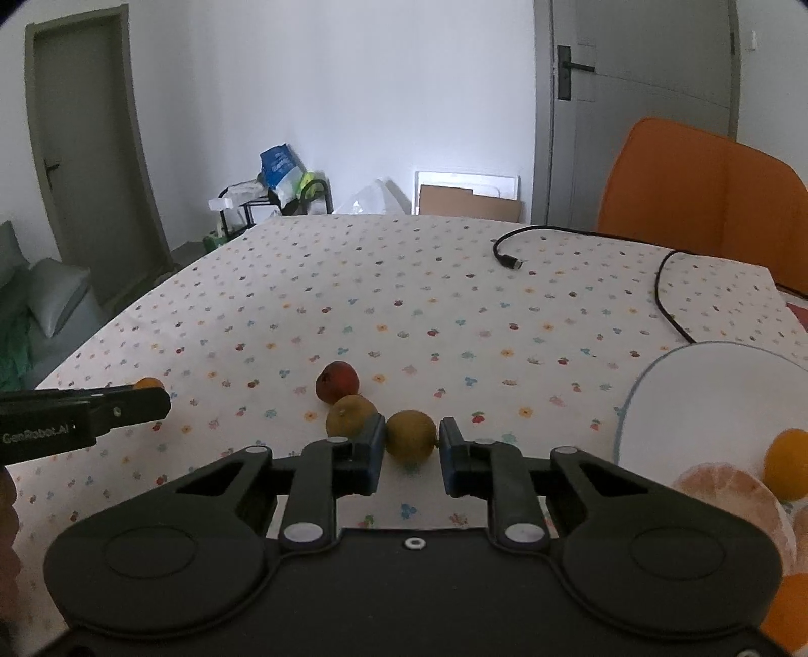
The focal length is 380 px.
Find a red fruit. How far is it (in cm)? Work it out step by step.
Pixel: (338, 382)
Edges: (315, 390), (356, 373)
Span in pixels = √((356 − 315)² + (390 − 373)²) = 44 px
True span ≈ 2.5 cm
Distance from the camera = focal length × true span ÷ span in pixels = 380 × 2.5 ÷ 44 = 21.6 cm
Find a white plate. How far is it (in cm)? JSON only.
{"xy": [711, 402], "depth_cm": 16.0}
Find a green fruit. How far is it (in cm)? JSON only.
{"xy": [410, 429], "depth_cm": 15.8}
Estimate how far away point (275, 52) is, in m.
1.394
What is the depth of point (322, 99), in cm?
150.6
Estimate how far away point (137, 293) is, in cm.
198.6
